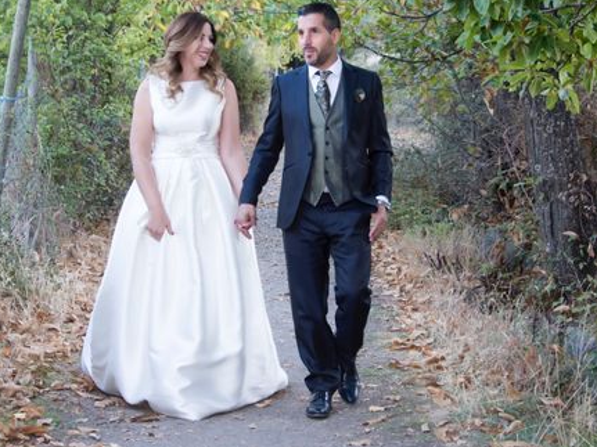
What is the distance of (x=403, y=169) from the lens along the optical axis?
43.5ft

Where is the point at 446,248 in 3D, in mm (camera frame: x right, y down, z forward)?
(1402, 235, 10309)

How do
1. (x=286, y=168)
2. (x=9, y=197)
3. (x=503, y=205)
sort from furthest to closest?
(x=503, y=205), (x=9, y=197), (x=286, y=168)

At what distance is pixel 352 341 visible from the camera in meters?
6.02

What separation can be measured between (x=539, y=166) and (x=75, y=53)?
5842mm

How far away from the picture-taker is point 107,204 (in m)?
12.5

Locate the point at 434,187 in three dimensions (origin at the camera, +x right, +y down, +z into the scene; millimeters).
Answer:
(1572, -418, 12598)

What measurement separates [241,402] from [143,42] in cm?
665

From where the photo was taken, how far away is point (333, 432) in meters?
5.73

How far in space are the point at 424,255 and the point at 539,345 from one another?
4284 mm

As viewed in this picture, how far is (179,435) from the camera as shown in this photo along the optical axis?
5.75 m

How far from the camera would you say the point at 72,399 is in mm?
6310

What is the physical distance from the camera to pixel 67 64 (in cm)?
1115

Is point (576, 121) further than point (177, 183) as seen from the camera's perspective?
Yes

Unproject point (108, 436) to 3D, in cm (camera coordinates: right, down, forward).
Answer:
(-99, 112, 571)

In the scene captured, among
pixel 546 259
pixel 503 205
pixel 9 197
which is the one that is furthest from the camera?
pixel 503 205

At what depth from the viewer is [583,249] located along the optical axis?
24.5 ft

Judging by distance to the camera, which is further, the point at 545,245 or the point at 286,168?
the point at 545,245

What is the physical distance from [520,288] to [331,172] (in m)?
3.33

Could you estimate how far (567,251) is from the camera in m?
7.45

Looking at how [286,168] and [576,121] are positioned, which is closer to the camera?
[286,168]

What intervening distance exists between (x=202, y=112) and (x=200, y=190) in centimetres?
46

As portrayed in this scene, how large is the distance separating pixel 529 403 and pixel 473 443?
1.66 ft
